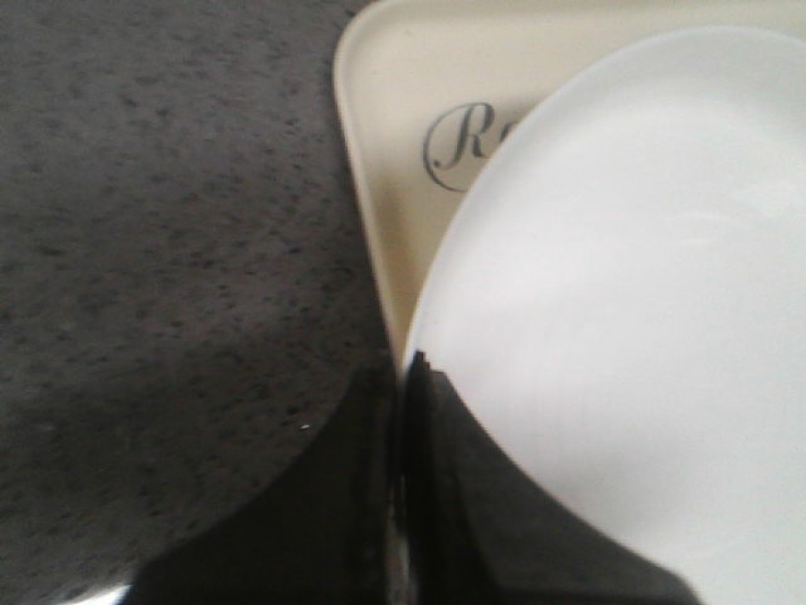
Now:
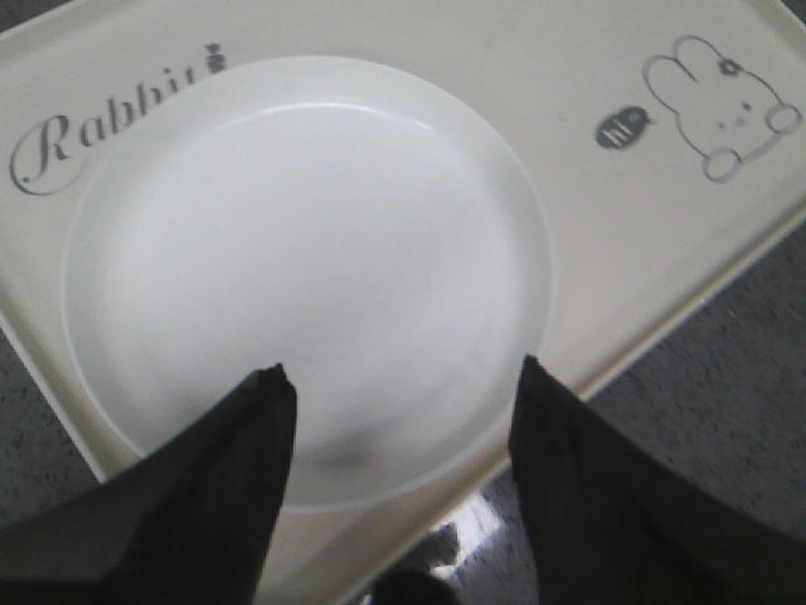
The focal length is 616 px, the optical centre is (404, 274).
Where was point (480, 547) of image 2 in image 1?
out of view
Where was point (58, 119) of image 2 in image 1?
[484, 107]
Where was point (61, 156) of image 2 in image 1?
[476, 152]
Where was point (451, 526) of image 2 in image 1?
out of view
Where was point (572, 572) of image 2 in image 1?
on the gripper
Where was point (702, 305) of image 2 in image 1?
out of view
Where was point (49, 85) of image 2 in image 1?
[485, 64]
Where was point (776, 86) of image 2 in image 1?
out of view
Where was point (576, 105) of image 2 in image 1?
out of view
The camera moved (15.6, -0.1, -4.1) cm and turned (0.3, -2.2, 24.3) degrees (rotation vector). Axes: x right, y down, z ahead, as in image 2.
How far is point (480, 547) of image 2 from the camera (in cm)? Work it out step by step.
Same point in image 1: out of view, so can't triangulate
Depth ≈ 23.2 cm
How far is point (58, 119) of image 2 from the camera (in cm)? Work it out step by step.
Same point in image 1: (484, 107)
Lens distortion: small
Corrected for the turn = (484, 107) rotated by (-0.3, 2.2, -24.3) degrees = (432, 87)
Parallax in x = 432 - 58 = 374 px
Pixels from centre = 432 - 404 = 28 px
Depth = (focal length * move right - pixels from centre * move ahead) / parallax = (616 * 15.6 - 28 * (-4.1)) / 374 = (9609.6 - (-114.8)) / 374 = 9724.4 / 374 = 26.0 cm
